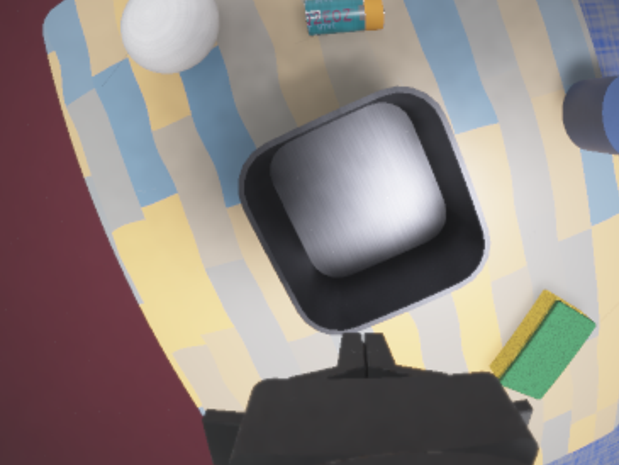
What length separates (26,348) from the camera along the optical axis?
4.689ft

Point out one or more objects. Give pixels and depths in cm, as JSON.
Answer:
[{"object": "battery", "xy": [345, 14], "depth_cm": 21.8}, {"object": "ball", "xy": [170, 24], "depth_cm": 19.1}, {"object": "bin", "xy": [367, 211], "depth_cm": 27.4}, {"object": "sponge", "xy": [541, 347], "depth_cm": 26.6}, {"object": "cylinder", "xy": [611, 116], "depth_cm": 19.3}]

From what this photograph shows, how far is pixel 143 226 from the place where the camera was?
0.292m

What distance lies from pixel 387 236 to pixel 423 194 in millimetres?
40

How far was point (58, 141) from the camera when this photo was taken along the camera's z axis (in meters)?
1.160

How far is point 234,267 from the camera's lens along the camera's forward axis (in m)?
0.295

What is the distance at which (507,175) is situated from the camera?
26.2cm

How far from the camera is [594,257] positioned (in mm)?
273

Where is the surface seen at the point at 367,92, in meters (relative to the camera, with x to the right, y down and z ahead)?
(0.039, -0.097, 0.254)

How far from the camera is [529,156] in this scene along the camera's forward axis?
0.256 metres

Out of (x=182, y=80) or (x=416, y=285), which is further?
(x=182, y=80)

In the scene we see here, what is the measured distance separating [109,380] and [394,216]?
1.597 meters

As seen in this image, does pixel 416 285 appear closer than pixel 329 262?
Yes

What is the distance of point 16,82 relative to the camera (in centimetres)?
110.9

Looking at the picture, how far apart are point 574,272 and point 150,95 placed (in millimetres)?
374

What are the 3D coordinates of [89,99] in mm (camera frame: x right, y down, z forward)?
(-180, -106, 267)

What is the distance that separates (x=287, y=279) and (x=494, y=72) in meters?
0.205
